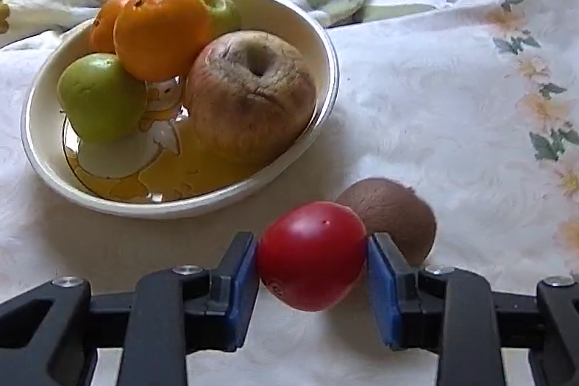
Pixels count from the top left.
First claim: the red tomato at (311, 253) is not nearer the camera than the wrinkled brown apple. Second claim: the wrinkled brown apple is not nearer the camera than the red tomato at (311, 253). Which is accurate, the first claim or the second claim?
=> the second claim
If the red tomato at (311, 253) and the wrinkled brown apple swapped places, would the red tomato at (311, 253) look smaller to the camera afterward?
=> yes
To drag a selection box from the center of the kiwi to the center of the green fruit at (103, 100) in top-origin pixel coordinates, would the y displacement be positive or negative?
=> negative
An instruction says 'move ___ from the green fruit at (103, 100) to reach the wrinkled brown apple' in the camera's view. Which word would make it wrong, left or right?
=> left
